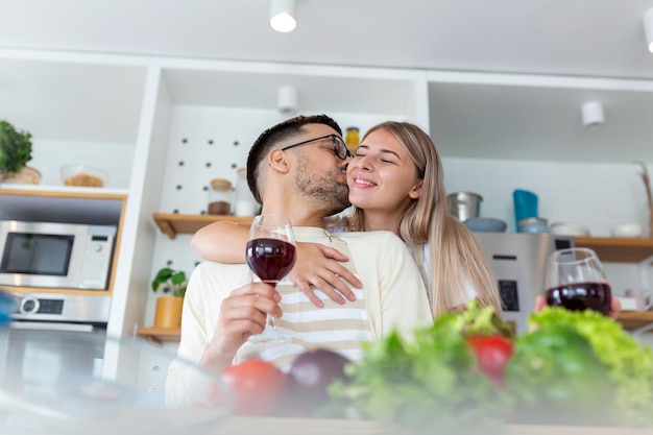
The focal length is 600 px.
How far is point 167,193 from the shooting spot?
10.6 ft

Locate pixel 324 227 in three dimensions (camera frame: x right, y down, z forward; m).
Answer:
(0.00, 0.03, 1.90)

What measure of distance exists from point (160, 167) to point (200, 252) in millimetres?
1766

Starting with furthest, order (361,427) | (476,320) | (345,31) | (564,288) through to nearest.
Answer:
(345,31) > (564,288) > (476,320) > (361,427)

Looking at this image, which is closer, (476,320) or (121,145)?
(476,320)

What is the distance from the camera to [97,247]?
9.09 ft

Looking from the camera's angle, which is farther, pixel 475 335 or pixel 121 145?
pixel 121 145

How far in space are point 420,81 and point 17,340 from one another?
107 inches

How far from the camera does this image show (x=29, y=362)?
1.78 ft

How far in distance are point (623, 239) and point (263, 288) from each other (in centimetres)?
287

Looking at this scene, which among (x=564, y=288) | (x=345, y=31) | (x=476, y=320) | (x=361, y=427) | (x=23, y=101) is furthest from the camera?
(x=23, y=101)

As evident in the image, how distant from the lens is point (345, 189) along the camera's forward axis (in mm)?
1704

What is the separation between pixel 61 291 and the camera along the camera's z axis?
266 cm

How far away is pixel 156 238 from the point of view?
316 centimetres

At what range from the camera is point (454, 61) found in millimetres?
3062

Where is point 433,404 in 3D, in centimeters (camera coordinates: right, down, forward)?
(7, 13, 42)

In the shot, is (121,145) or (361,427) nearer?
(361,427)

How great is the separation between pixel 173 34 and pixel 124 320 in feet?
4.52

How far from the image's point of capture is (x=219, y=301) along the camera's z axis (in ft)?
4.50

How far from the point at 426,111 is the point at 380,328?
6.22ft

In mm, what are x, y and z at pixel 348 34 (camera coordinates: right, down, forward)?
(107, -871, 2850)

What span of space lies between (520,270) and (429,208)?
1390 millimetres

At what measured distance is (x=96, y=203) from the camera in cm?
293
